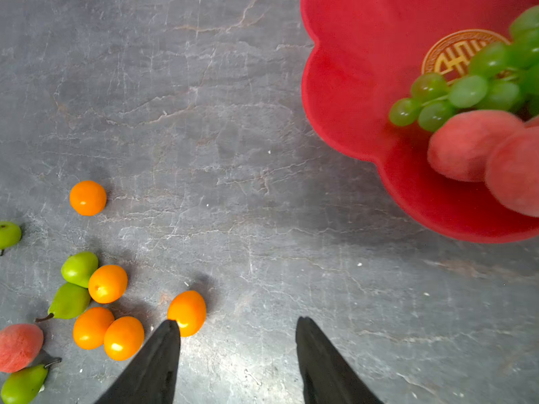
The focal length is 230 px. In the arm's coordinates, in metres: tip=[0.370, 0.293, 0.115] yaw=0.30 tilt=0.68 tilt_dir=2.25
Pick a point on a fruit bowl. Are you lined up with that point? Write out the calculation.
Fruit bowl: pixel (382, 41)
Where the gripper would land if it went straight down: (269, 283)
Offset right in the picture ≈ 0.101 m
Offset up in the picture ≈ 0.188 m
Picture right, in the arm's axes = (cos(yaw), sin(yaw)) = (cos(0.30), sin(0.30)) = (0.955, 0.296)
Picture up, in the arm's axes = (-sin(yaw), cos(yaw)) = (-0.296, 0.955)
Move = offset right × picture right + offset up × picture up = 0.101 × (0.955, 0.296) + 0.188 × (-0.296, 0.955) = (0.041, 0.209) m
Goal = tip + move = (0.370, 0.293) + (0.041, 0.209) = (0.411, 0.502) m
Distance to move = √(0.041² + 0.209²) = 0.213 m
Lined up (within 0.02 m)? 0.213 ≥ 0.02, so no
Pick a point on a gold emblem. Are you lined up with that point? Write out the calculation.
Gold emblem: pixel (447, 59)
Where the gripper would land if it went straight down: (269, 283)
Offset right in the picture ≈ 0.145 m
Offset up in the picture ≈ 0.164 m
Picture right, in the arm's axes = (cos(yaw), sin(yaw)) = (cos(0.30), sin(0.30)) = (0.955, 0.296)
Picture up, in the arm's axes = (-sin(yaw), cos(yaw)) = (-0.296, 0.955)
Move = offset right × picture right + offset up × picture up = 0.145 × (0.955, 0.296) + 0.164 × (-0.296, 0.955) = (0.090, 0.200) m
Goal = tip + move = (0.370, 0.293) + (0.090, 0.200) = (0.460, 0.493) m
Distance to move = √(0.090² + 0.200²) = 0.219 m
Lined up (within 0.02 m)? 0.219 ≥ 0.02, so no
